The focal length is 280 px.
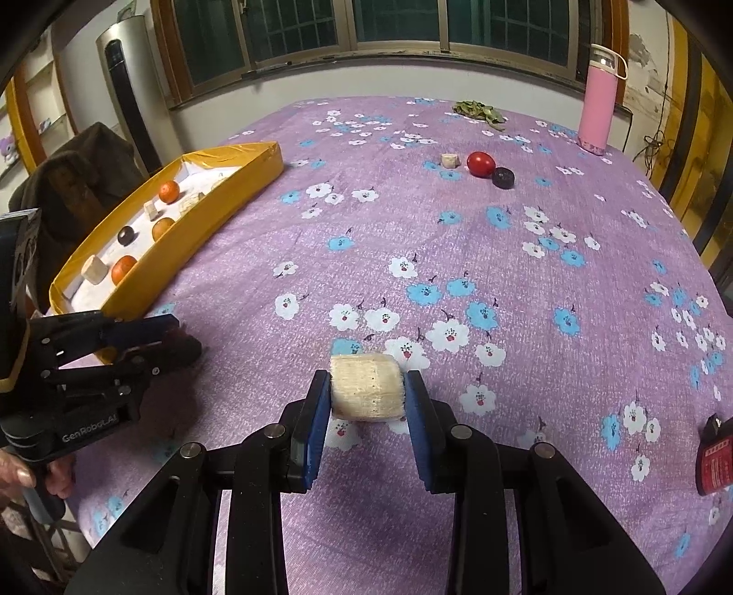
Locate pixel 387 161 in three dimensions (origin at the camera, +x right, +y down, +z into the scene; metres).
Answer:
(0.028, -0.169, 0.300)

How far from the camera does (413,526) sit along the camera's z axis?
9.7 centimetres

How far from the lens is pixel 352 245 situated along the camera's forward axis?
0.21m

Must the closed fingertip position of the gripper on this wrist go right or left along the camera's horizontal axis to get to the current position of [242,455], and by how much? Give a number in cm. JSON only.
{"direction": "left", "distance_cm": 3.5}

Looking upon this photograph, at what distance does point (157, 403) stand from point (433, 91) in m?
1.37

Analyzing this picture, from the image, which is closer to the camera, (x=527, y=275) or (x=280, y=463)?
(x=280, y=463)

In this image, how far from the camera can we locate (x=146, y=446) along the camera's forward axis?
0.401ft

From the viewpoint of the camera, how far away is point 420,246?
20.6 centimetres

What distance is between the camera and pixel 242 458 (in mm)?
64

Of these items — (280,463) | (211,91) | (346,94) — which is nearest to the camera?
(280,463)

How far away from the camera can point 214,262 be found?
21.9cm

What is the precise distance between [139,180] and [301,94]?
90.6cm

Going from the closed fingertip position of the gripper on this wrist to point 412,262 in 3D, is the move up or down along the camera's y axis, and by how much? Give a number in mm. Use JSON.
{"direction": "up", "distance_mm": 67}

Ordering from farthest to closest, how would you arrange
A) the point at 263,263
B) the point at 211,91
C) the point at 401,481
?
the point at 211,91 > the point at 263,263 > the point at 401,481

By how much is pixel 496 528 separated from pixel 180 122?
2.35 metres

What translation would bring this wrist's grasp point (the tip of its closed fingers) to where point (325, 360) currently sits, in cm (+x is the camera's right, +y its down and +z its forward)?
(-2.3, -0.5, 2.6)

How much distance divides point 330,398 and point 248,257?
0.15m

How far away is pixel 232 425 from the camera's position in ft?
0.44

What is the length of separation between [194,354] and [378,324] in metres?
0.12

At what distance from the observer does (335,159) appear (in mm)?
323

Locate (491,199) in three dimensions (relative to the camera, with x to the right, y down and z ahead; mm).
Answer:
(124, -103, 241)

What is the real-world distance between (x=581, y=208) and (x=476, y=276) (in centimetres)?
19.2

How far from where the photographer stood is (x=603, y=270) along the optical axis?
17.6 cm

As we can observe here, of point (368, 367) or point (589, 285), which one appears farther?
point (589, 285)

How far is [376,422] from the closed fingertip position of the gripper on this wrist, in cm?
2.2

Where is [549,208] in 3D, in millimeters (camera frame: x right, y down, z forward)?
(190, -100, 232)

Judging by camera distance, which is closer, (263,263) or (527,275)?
(527,275)
